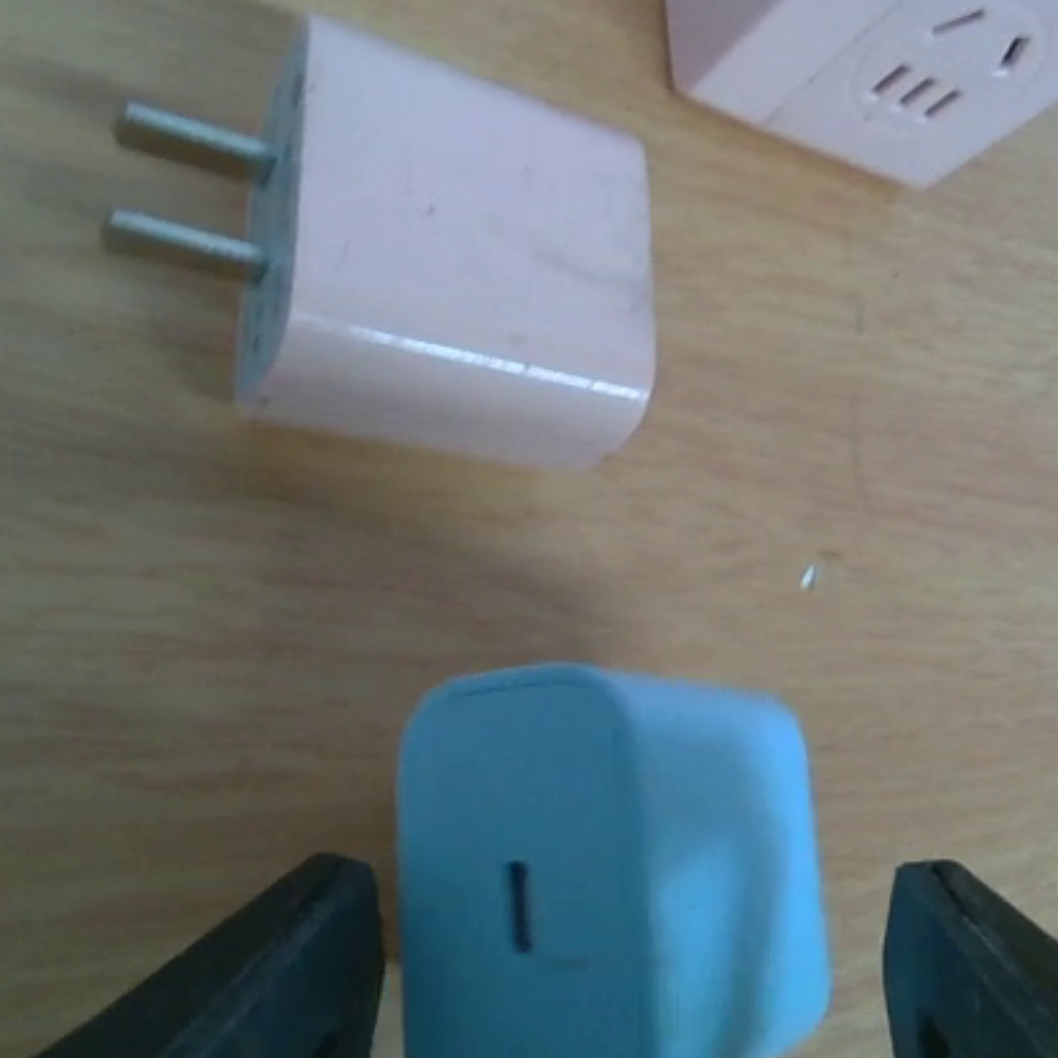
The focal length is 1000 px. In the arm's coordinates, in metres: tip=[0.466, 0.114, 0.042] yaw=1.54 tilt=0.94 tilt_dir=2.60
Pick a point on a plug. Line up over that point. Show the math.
Plug: at (439, 261)
Going straight down, the gripper lands at: (633, 911)
Error right in the picture ≈ -0.025 m
Error up in the picture ≈ 0.064 m
Picture right, in the arm's axes = (cos(yaw), sin(yaw)) = (cos(1.54), sin(1.54)) = (0.031, 1.000)
Picture up, in the arm's axes = (-sin(yaw), cos(yaw)) = (-1.000, 0.031)
Move = error right × picture right + error up × picture up = -0.025 × (0.031, 1.000) + 0.064 × (-1.000, 0.031) = (-0.065, -0.023) m
Target = tip + move = (0.466, 0.114) + (-0.065, -0.023) = (0.401, 0.091) m
Length of the move = √((-0.065)² + (-0.023)²) = 0.069 m
Lined up already (within 0.02 m)? 0.069 ≥ 0.02, so no
